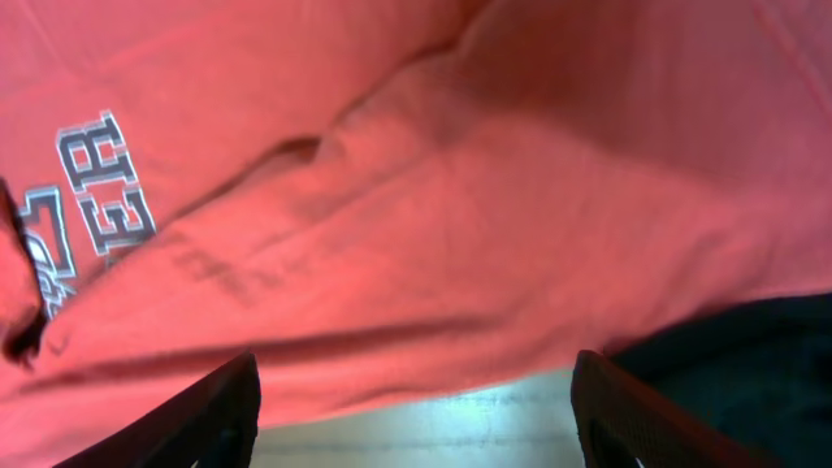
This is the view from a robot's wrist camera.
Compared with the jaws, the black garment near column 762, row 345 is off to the right.
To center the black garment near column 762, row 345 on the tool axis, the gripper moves 13 cm right and 3 cm down.
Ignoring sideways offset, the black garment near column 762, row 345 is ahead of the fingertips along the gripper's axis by 6 cm.
